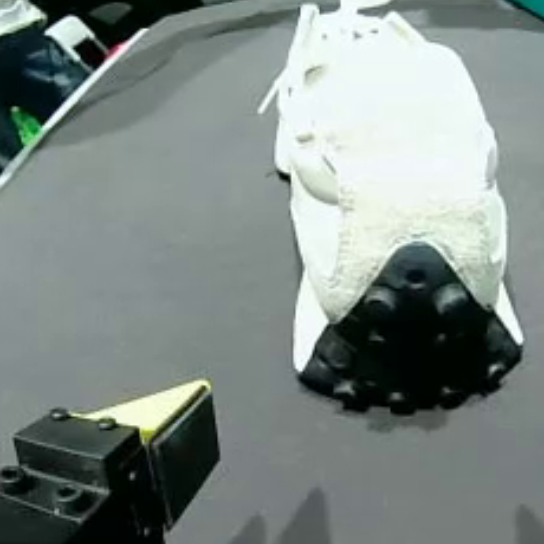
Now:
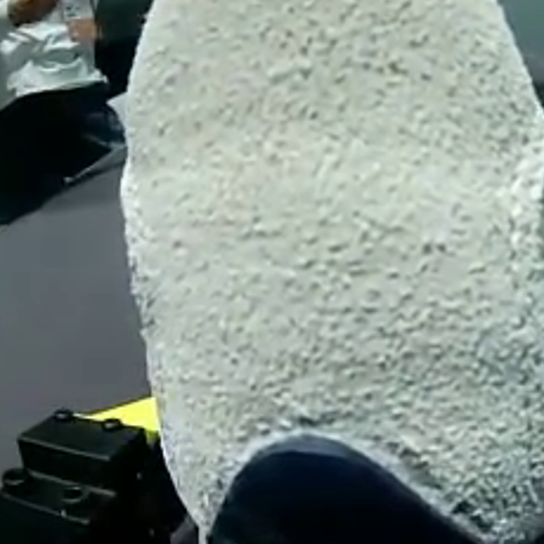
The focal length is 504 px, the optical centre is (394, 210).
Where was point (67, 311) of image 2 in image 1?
[122, 227]
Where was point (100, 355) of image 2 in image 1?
[170, 254]
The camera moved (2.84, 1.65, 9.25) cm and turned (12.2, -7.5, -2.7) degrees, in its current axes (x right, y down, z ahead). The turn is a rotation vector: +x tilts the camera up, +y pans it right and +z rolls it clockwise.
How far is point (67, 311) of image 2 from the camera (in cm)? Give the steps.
Match in image 1: (122, 227)
Lens distortion: too large to triangulate
Depth by eye ≈ 21.6 cm
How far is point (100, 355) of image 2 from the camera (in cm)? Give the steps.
Match in image 1: (170, 254)
Lens distortion: too large to triangulate
Depth by eye ≈ 18.0 cm
